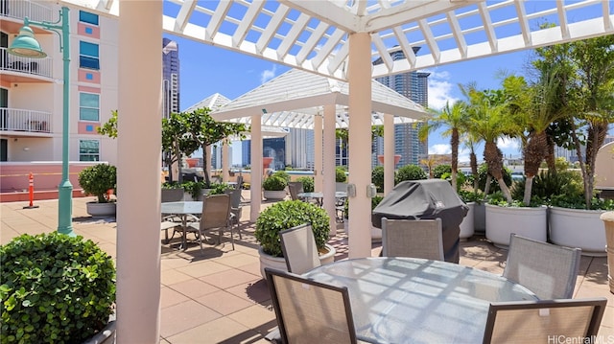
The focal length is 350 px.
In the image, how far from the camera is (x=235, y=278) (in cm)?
464

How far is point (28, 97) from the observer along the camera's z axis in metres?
16.7

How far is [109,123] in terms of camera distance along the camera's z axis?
374 inches

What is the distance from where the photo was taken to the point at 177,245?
21.3 ft

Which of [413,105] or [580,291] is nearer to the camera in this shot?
[580,291]

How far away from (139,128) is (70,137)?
58.9 feet

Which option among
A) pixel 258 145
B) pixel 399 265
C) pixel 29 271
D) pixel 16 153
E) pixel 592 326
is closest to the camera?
pixel 592 326

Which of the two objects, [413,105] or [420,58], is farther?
[413,105]

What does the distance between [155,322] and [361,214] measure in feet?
9.49

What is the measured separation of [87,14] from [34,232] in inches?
586

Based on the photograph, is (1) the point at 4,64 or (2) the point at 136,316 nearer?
(2) the point at 136,316

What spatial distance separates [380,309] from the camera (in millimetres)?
2156

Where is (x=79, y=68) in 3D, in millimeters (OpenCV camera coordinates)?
(-11432, -5198, 17500)

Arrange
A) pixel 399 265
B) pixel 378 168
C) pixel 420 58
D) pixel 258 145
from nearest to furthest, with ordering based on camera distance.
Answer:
1. pixel 399 265
2. pixel 420 58
3. pixel 258 145
4. pixel 378 168

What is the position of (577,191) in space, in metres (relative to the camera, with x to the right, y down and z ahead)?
(5.54, 0.39, 7.16)

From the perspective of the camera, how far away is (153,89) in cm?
235

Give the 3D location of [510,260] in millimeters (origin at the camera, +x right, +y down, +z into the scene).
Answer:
(1654, 716, 2830)

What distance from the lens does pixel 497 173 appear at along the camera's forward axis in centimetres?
706

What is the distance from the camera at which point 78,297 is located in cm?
205

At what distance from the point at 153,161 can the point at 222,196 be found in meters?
3.70

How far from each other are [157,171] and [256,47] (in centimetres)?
335

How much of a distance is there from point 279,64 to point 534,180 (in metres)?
6.12

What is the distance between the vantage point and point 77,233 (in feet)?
24.0
